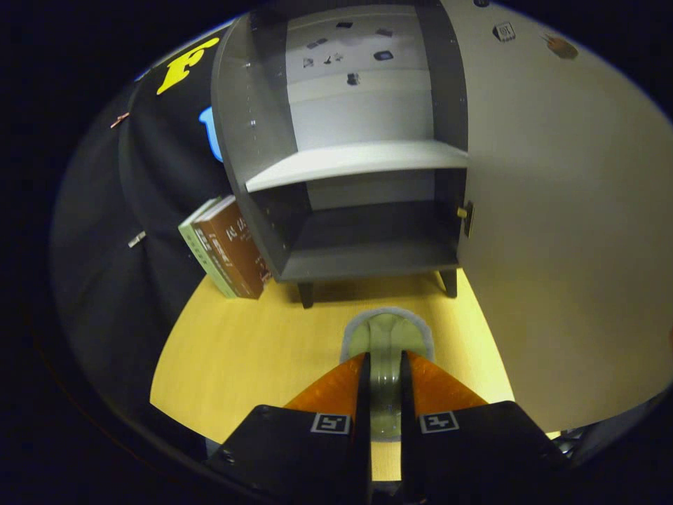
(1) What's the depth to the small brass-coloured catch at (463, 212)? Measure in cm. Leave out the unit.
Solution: 30.4
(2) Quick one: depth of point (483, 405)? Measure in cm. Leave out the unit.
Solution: 5.5
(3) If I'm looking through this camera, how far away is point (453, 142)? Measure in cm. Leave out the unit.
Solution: 33.1
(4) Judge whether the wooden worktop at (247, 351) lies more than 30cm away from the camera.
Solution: yes
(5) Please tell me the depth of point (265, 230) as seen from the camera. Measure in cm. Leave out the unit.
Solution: 40.4
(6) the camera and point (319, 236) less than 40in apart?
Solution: yes
